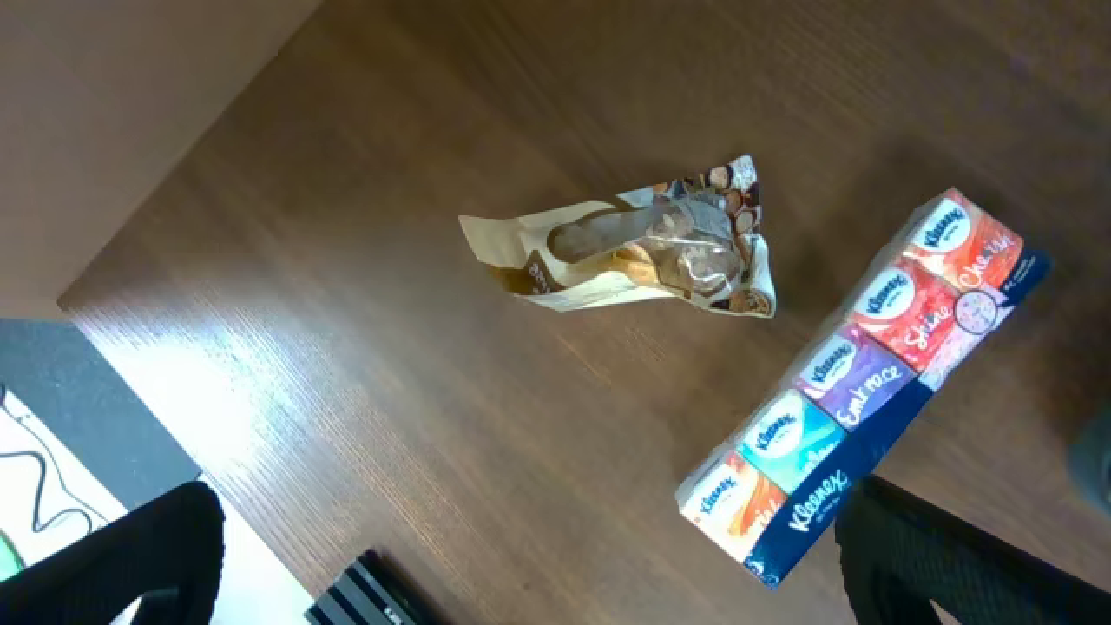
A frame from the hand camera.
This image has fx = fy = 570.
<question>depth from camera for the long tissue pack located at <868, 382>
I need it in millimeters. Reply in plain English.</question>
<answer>From the lens, the long tissue pack located at <868, 382> is about 342 mm away.</answer>
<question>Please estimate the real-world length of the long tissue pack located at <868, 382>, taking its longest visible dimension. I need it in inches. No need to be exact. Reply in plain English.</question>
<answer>Tip to tip, the long tissue pack located at <868, 382> measures about 10 in.</answer>
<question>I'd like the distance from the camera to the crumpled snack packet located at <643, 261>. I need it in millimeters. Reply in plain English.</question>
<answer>The distance from the camera to the crumpled snack packet located at <643, 261> is 379 mm.</answer>
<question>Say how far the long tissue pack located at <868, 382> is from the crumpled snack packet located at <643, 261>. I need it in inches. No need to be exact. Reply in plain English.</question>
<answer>The vector from the long tissue pack located at <868, 382> to the crumpled snack packet located at <643, 261> has a length of 6 in.</answer>
